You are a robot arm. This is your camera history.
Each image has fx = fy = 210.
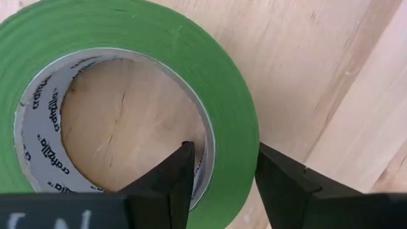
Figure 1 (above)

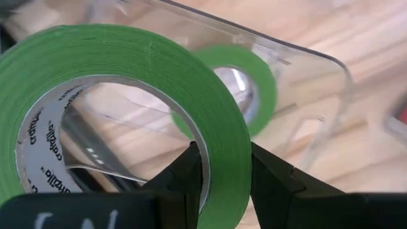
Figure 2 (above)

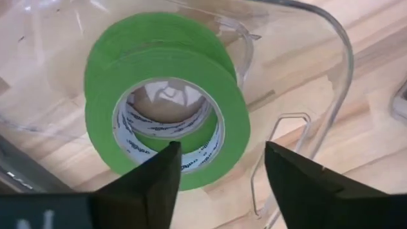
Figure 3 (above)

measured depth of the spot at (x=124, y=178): 3 inches
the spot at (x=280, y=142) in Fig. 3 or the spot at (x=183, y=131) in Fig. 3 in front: the spot at (x=183, y=131) in Fig. 3
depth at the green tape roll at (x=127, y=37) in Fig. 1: 3 inches
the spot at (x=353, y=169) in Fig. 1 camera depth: 5 inches
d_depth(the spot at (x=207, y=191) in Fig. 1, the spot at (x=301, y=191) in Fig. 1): 1 inch
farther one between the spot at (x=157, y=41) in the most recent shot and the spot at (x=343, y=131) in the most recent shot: the spot at (x=343, y=131) in the most recent shot
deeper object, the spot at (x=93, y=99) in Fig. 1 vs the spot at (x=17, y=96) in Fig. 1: the spot at (x=93, y=99) in Fig. 1
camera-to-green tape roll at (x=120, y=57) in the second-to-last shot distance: 3 inches
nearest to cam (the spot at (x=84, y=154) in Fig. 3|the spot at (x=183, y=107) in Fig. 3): the spot at (x=183, y=107) in Fig. 3
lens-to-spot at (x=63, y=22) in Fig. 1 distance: 3 inches
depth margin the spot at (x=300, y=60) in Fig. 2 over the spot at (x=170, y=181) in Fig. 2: 7 inches
